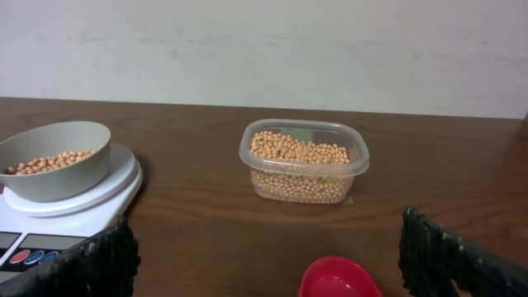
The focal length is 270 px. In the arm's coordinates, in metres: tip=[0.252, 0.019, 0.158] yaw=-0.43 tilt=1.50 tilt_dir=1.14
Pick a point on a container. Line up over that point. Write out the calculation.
Container: at (289, 181)
Where the gripper would land: below the picture
Error right in the picture ≈ 0.034 m
Error up in the picture ≈ 0.199 m
Picture right, in the arm's axes = (cos(yaw), sin(yaw)) = (cos(-0.43), sin(-0.43)) = (0.909, -0.417)
Picture up, in the arm's axes = (-sin(yaw), cos(yaw)) = (0.417, 0.909)
Move = error right × picture right + error up × picture up = 0.034 × (0.909, -0.417) + 0.199 × (0.417, 0.909) = (0.114, 0.167) m
Goal = tip + move = (0.252, 0.019) + (0.114, 0.167) = (0.366, 0.186) m
Length of the move = √(0.114² + 0.167²) = 0.202 m
Lined up before the move (within 0.02 m)? 0.202 ≥ 0.02, so no
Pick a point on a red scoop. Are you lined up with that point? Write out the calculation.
Red scoop: at (336, 277)
Where the gripper would land: below the picture
Error right in the picture ≈ 0.070 m
Error up in the picture ≈ 0.090 m
Picture right, in the arm's axes = (cos(yaw), sin(yaw)) = (cos(-0.43), sin(-0.43)) = (0.909, -0.417)
Picture up, in the arm's axes = (-sin(yaw), cos(yaw)) = (0.417, 0.909)
Move = error right × picture right + error up × picture up = 0.070 × (0.909, -0.417) + 0.090 × (0.417, 0.909) = (0.101, 0.053) m
Goal = tip + move = (0.252, 0.019) + (0.101, 0.053) = (0.353, 0.072) m
Length of the move = √(0.101² + 0.053²) = 0.114 m
Lined up (within 0.02 m)? 0.114 ≥ 0.02, so no
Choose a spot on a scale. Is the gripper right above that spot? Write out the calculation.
Scale: at (44, 227)
Where the gripper would land: below the picture
Error right in the picture ≈ -0.232 m
Error up in the picture ≈ 0.140 m
Picture right, in the arm's axes = (cos(yaw), sin(yaw)) = (cos(-0.43), sin(-0.43)) = (0.909, -0.417)
Picture up, in the arm's axes = (-sin(yaw), cos(yaw)) = (0.417, 0.909)
Move = error right × picture right + error up × picture up = -0.232 × (0.909, -0.417) + 0.140 × (0.417, 0.909) = (-0.153, 0.224) m
Goal = tip + move = (0.252, 0.019) + (-0.153, 0.224) = (0.099, 0.243) m
Length of the move = √((-0.153)² + 0.224²) = 0.271 m
Lined up (within 0.02 m)? 0.271 ≥ 0.02, so no
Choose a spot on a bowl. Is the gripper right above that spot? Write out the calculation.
Bowl: at (43, 186)
Where the gripper would land: below the picture
Error right in the picture ≈ -0.221 m
Error up in the picture ≈ 0.147 m
Picture right, in the arm's axes = (cos(yaw), sin(yaw)) = (cos(-0.43), sin(-0.43)) = (0.909, -0.417)
Picture up, in the arm's axes = (-sin(yaw), cos(yaw)) = (0.417, 0.909)
Move = error right × picture right + error up × picture up = -0.221 × (0.909, -0.417) + 0.147 × (0.417, 0.909) = (-0.140, 0.226) m
Goal = tip + move = (0.252, 0.019) + (-0.140, 0.226) = (0.112, 0.245) m
Length of the move = √((-0.140)² + 0.226²) = 0.266 m
Lined up (within 0.02 m)? 0.266 ≥ 0.02, so no
